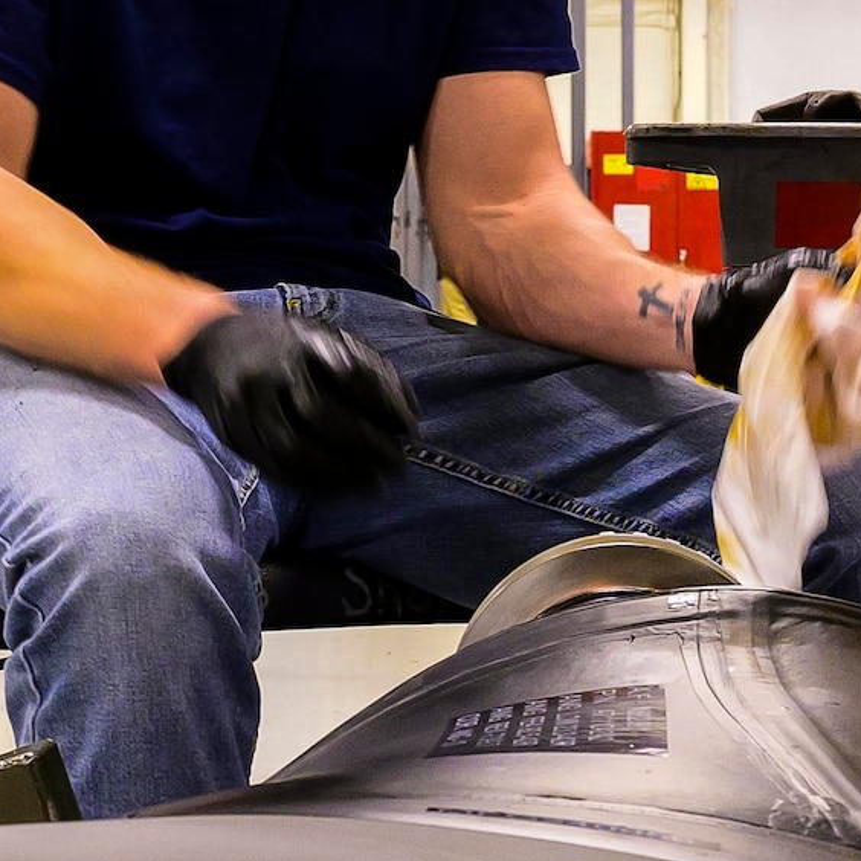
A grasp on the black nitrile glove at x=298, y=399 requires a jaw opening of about 4.3 inches.
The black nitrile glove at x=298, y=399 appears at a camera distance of 85.9 inches.
